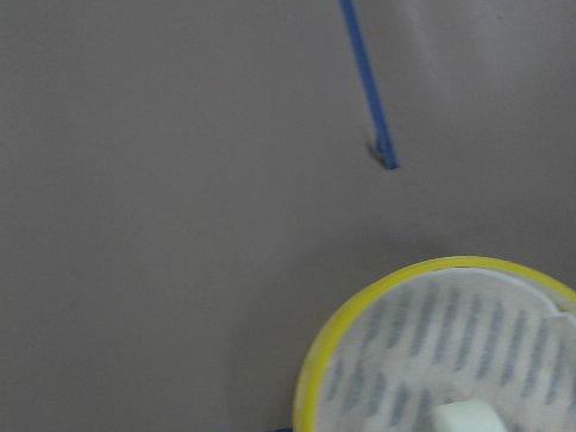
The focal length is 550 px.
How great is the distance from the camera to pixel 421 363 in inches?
14.89

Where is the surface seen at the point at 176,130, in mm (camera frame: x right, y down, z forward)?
(-88, -68, 435)

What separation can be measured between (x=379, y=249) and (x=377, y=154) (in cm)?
7.6

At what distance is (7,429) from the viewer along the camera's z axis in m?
0.38

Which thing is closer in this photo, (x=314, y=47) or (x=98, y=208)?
(x=98, y=208)

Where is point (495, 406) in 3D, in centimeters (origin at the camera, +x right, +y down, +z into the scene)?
(14.0, 12.9, 37.4)

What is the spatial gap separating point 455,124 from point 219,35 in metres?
0.20

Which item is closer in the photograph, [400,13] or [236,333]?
[236,333]

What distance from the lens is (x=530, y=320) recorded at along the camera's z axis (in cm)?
38.8

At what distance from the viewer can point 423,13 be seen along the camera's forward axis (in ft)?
1.53

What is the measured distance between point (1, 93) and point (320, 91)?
0.834 ft

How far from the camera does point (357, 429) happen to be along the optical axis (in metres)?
0.36

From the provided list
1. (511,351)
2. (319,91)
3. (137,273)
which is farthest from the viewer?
(319,91)

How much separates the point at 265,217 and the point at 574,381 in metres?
0.24

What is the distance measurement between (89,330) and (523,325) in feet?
1.01

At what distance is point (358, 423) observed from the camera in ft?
1.20

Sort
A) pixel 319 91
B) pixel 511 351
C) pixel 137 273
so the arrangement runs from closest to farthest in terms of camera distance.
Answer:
1. pixel 511 351
2. pixel 137 273
3. pixel 319 91

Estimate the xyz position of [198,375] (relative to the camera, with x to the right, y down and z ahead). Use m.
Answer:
(-0.065, 0.115, 0.393)

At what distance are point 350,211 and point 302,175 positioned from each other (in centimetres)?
4.6

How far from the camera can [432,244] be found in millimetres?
424

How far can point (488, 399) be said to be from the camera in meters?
0.38

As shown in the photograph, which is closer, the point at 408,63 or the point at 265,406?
the point at 265,406

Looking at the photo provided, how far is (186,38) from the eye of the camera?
17.83 inches
